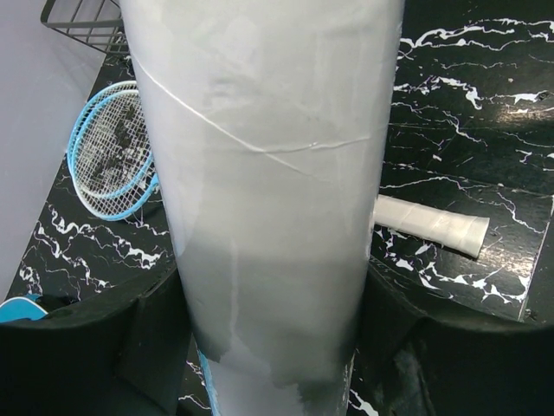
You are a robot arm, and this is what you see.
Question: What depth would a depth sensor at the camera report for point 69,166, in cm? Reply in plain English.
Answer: About 57.9cm.

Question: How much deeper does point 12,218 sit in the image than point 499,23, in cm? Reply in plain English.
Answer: The gap is 27.5cm.

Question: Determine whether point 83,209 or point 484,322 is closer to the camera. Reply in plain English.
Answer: point 484,322

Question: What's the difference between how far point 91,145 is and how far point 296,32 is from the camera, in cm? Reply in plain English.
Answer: Roughly 50.7cm.

